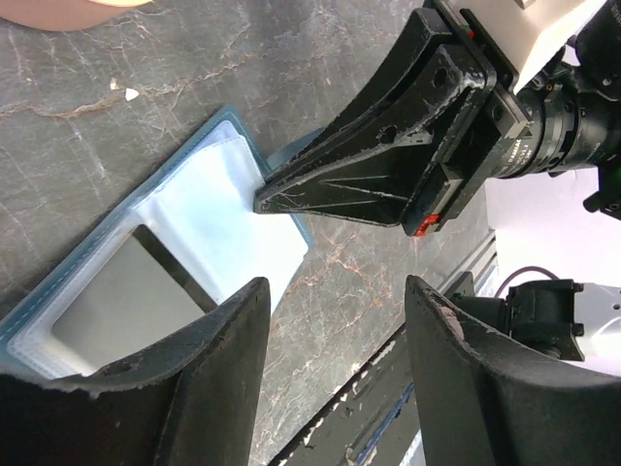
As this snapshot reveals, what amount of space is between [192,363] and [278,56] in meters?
0.229

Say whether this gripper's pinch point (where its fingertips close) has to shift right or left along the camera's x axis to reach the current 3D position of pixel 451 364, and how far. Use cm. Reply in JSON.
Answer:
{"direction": "right", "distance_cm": 1.9}

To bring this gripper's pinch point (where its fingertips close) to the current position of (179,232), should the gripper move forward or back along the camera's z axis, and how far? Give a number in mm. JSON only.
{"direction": "forward", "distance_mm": 46}

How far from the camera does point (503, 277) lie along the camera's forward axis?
0.775m

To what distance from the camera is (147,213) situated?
18.2 centimetres

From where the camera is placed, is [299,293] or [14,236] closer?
[14,236]

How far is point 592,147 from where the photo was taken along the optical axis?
8.39 inches

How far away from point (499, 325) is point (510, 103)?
35.9 cm

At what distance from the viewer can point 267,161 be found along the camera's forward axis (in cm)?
25.0

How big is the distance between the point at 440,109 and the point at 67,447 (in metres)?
0.159

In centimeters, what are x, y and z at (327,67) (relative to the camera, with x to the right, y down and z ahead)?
(1.3, -12.2, 30.8)

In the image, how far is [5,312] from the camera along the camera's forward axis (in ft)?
0.481

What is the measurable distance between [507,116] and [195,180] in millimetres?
137

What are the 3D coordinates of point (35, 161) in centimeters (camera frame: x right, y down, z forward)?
(-9.7, -2.5, 15.5)

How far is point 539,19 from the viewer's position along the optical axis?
0.145 m

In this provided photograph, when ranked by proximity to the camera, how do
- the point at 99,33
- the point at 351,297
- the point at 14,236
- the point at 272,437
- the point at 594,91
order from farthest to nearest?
the point at 351,297 > the point at 272,437 > the point at 594,91 > the point at 99,33 > the point at 14,236

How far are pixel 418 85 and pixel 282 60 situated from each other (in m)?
0.122

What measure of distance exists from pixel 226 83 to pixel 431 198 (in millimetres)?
124

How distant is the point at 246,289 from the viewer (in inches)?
5.16

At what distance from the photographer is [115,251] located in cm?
17.7

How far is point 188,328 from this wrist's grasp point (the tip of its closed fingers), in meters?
0.061

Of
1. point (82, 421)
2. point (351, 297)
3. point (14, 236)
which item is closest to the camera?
point (82, 421)

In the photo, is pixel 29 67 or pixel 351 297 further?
pixel 351 297

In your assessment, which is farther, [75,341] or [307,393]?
[307,393]

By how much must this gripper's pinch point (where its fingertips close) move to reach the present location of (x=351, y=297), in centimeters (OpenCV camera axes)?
(2.4, 3.2, 18.0)

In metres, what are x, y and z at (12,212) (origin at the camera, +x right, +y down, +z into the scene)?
(-0.100, -0.007, 0.149)

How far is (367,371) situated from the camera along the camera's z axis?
0.347 metres
